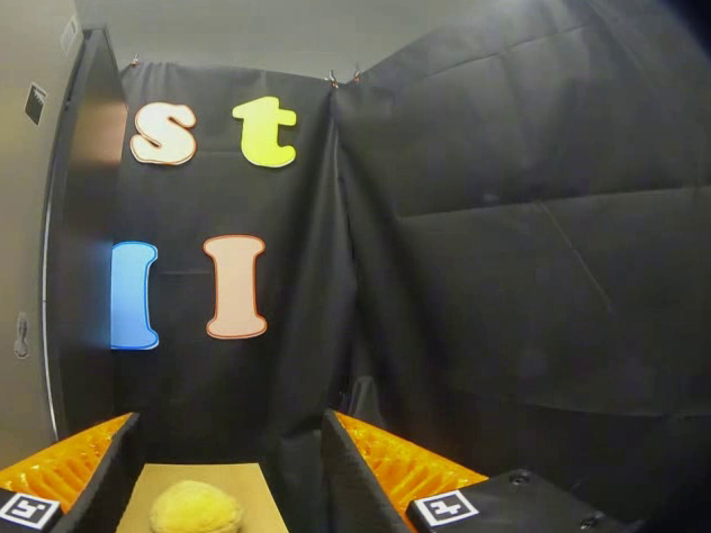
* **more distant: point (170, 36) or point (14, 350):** Point (170, 36).
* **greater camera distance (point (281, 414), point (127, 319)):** Point (281, 414).
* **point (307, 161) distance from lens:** 38.1 in.
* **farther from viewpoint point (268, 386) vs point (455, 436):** Point (268, 386).
